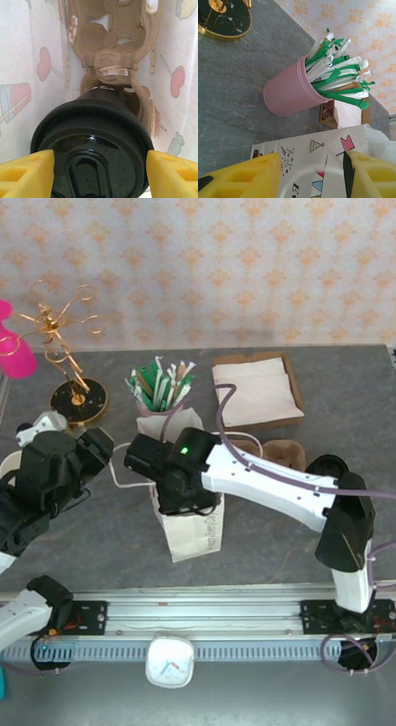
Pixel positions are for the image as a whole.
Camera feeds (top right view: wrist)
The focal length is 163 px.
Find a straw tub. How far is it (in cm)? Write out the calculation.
Location: (289, 92)
Edges: (281, 73), (302, 110)
Size in pixels = √((302 − 281)² + (110 − 73)²) = 43 px
Real size ≈ 9.6 cm
Depth = focal length × real size ÷ size in pixels = 163 × 9.6 ÷ 43 = 36.4 cm
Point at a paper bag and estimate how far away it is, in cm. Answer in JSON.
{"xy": [300, 146], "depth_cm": 22.7}
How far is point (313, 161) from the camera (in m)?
0.197
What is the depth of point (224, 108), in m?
0.329
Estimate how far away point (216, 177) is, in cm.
6.4
